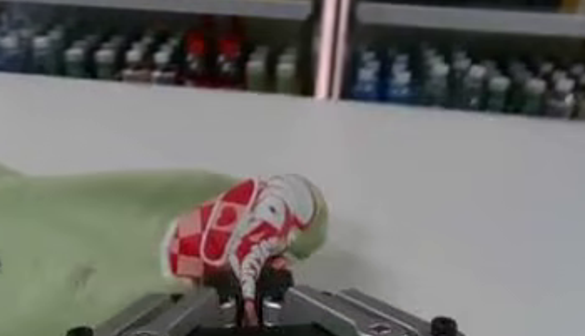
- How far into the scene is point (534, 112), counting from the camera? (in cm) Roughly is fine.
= 127
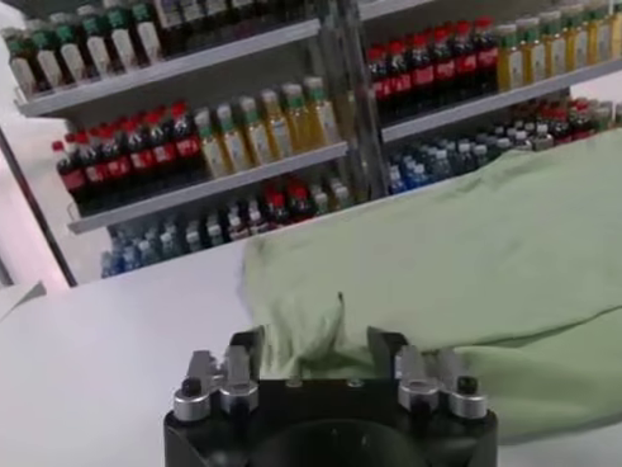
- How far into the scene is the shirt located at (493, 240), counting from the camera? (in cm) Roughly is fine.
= 39
